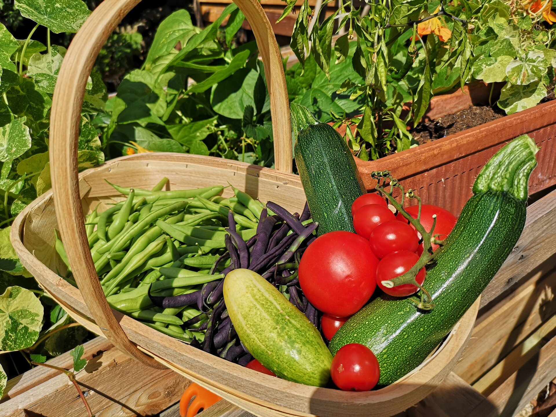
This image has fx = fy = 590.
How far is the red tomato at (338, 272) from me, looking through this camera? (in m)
0.501
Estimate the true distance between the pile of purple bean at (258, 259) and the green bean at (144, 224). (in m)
0.155
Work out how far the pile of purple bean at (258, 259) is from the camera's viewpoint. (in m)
0.584
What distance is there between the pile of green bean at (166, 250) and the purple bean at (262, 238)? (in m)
0.119
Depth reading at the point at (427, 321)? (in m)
0.480
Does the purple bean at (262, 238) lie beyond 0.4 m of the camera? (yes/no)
yes
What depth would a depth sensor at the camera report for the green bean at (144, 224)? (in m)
0.660
